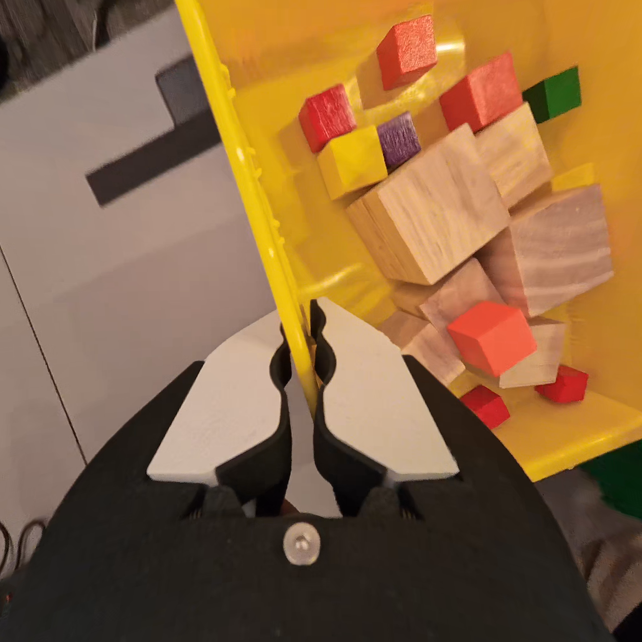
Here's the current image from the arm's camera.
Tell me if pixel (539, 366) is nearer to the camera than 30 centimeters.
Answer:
Yes
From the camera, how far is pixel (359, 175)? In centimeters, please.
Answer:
That's 15.6 centimeters.
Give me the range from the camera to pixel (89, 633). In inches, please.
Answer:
Depth: 1.5 inches.
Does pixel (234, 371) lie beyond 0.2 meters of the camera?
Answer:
No
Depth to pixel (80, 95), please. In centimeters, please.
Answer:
Approximately 38.2 centimeters.
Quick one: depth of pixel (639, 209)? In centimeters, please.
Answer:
That's 17.7 centimeters.
